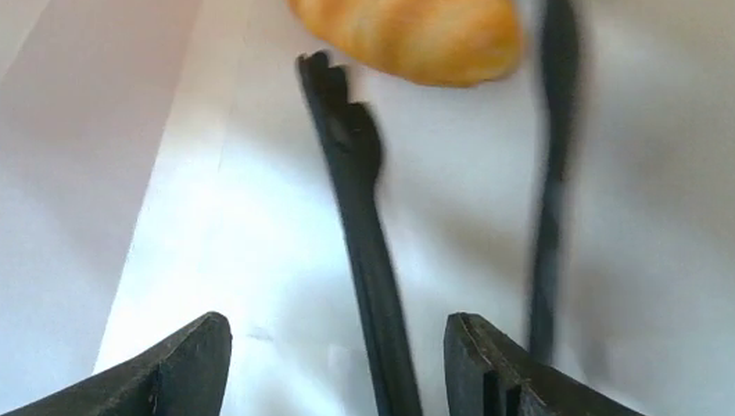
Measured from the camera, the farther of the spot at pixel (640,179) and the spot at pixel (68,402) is the spot at pixel (640,179).
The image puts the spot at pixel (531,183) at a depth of 211 mm.
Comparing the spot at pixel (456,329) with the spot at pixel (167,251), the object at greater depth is the spot at pixel (167,251).
